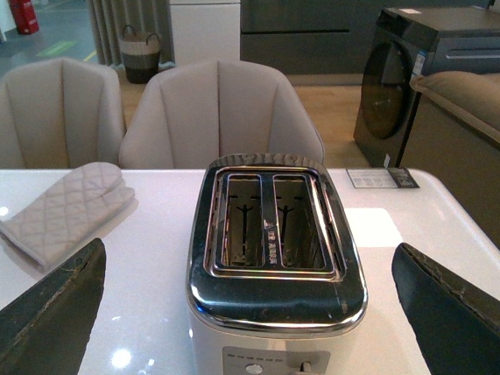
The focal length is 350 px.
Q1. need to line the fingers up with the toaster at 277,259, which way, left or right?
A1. right

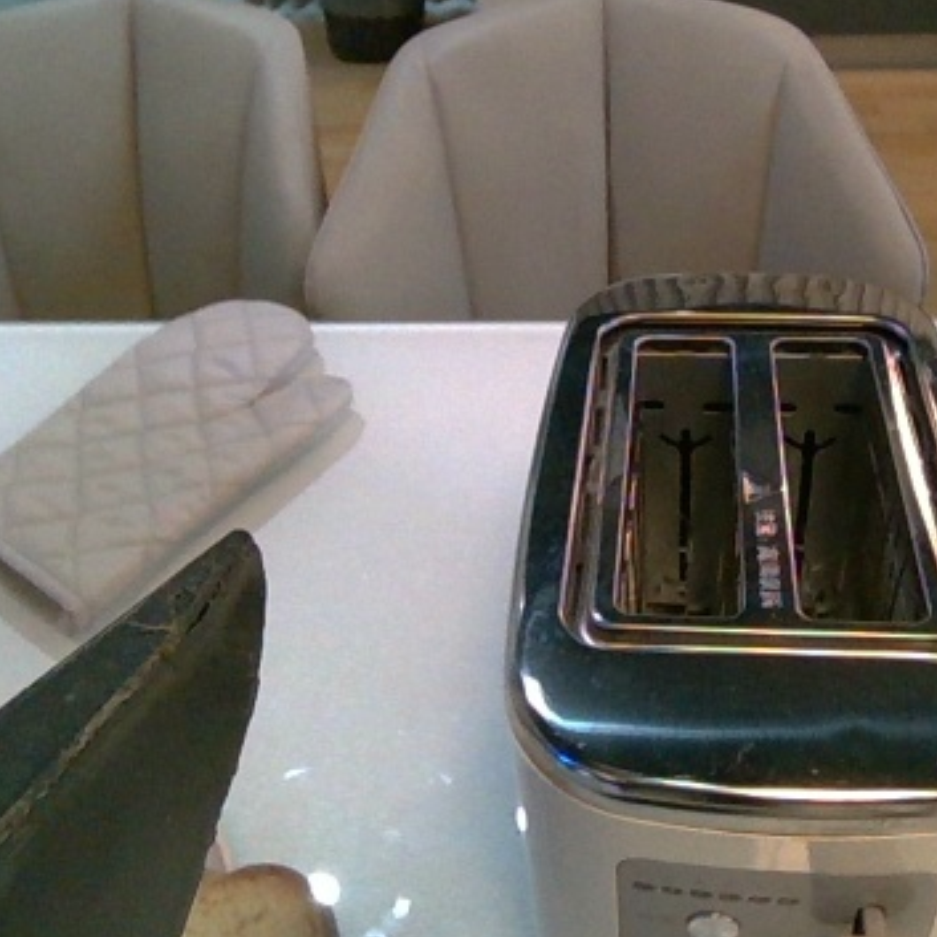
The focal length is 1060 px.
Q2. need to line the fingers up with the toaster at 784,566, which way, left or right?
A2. right

